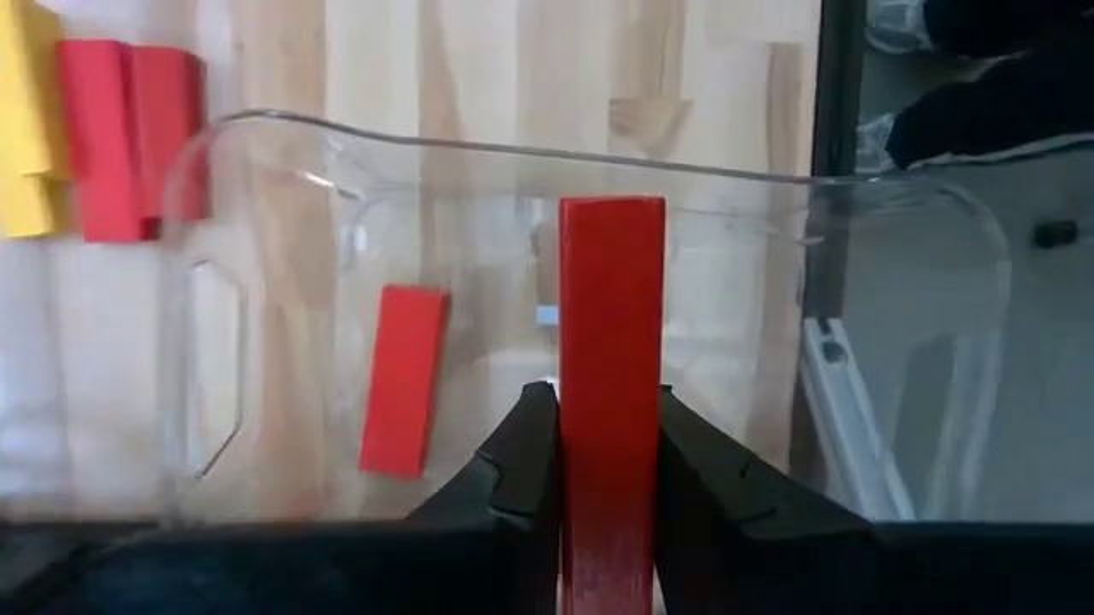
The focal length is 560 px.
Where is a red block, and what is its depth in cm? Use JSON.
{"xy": [611, 393], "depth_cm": 8.3}
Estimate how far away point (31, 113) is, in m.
0.241
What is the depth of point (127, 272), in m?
0.271
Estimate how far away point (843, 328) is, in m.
0.271
